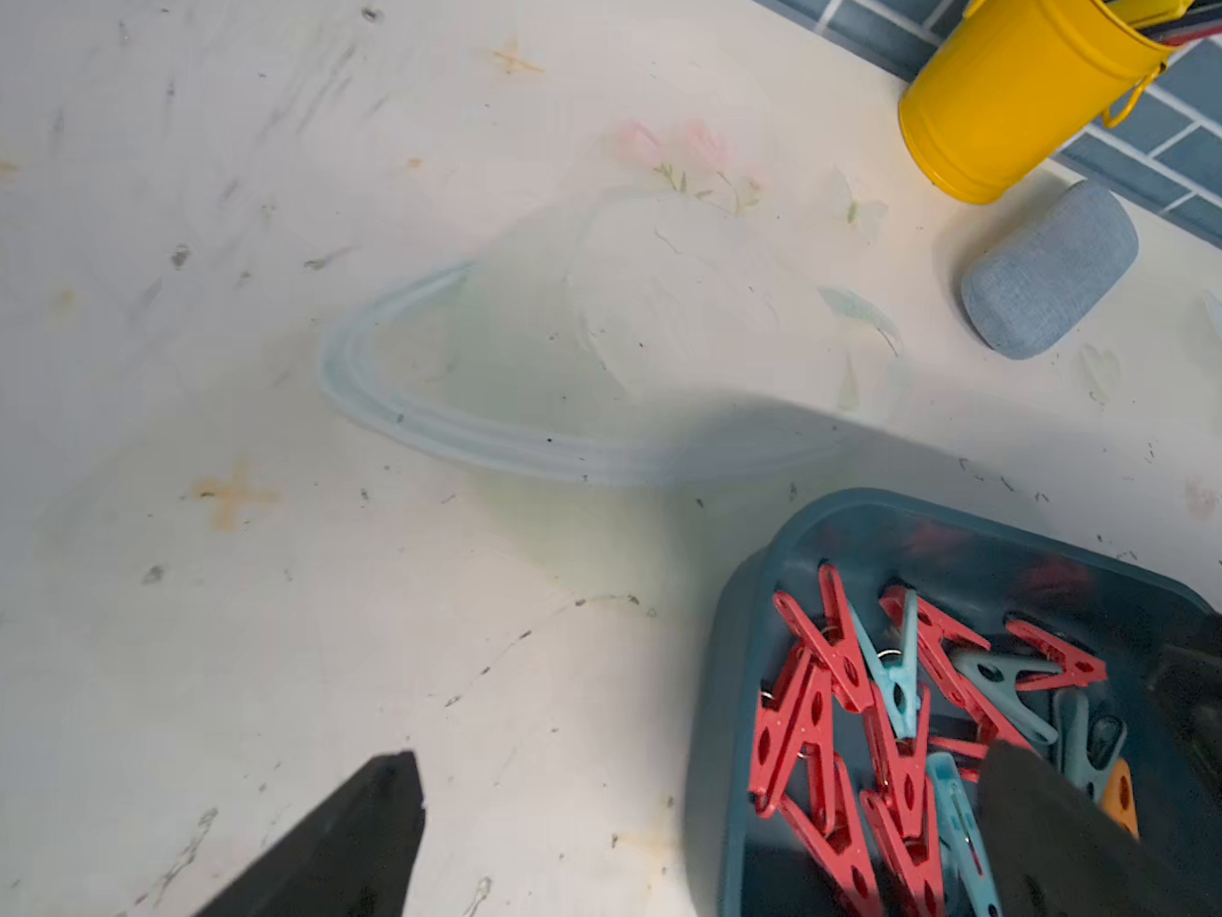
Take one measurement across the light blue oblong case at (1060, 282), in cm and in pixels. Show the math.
Actual span ≈ 6.2 cm
Opposite edges: (1018, 227), (1085, 315)
Apparent span = √((1085 − 1018)² + (315 − 227)²) = 111 px
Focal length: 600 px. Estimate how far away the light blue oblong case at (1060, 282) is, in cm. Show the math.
Depth = focal length × actual span / apparent span = 600 × 6.2 / 111 = 33.5 cm
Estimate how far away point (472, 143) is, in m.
0.272
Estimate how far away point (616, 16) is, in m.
0.326
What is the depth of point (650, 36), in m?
0.330
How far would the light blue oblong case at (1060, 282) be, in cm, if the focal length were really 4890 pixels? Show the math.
Depth = focal length × actual span / apparent span = 4890 × 6.2 / 111 = 273.1 cm
